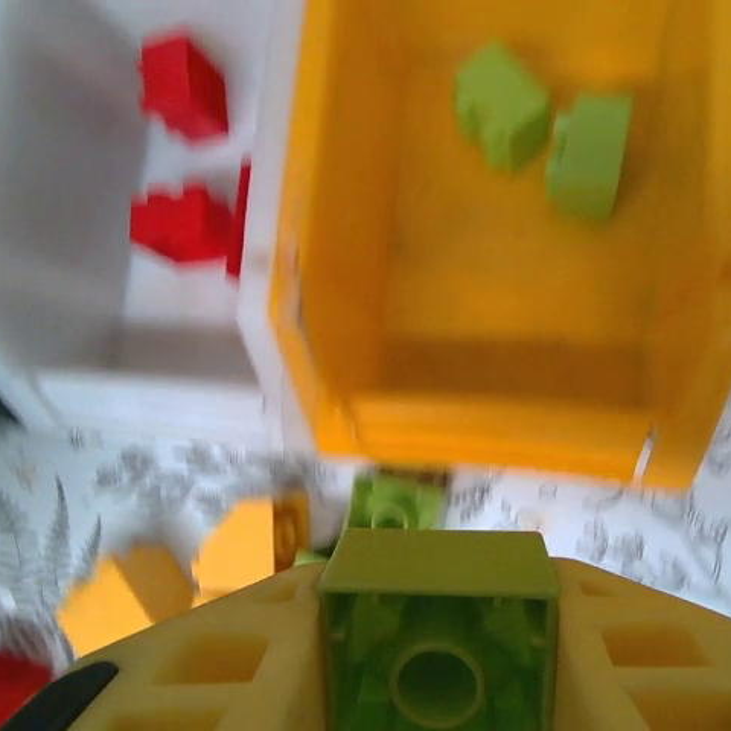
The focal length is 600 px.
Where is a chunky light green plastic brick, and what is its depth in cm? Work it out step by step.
Position in the image: (584, 168)
Edges: (575, 215), (597, 97)
Size in the image = sqrt((597 - 575)^2 + (215 - 97)^2) = 120 px
Actual size ≈ 4.0 cm
Depth = focal length * actual size / size in the image = 600 * 4.0 / 120 = 20.0 cm
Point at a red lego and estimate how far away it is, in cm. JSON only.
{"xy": [185, 90], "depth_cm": 22.8}
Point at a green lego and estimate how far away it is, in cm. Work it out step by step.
Position in the image: (442, 617)
Edges: (323, 629), (556, 629)
Size in the image = 556 - 323 = 233 px
Actual size ≈ 2.8 cm
Depth = focal length * actual size / size in the image = 600 * 2.8 / 233 = 7.2 cm
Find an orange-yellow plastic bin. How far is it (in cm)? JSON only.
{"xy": [459, 323], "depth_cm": 22.7}
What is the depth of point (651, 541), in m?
0.207
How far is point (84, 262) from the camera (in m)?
0.230
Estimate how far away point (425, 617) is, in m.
0.074
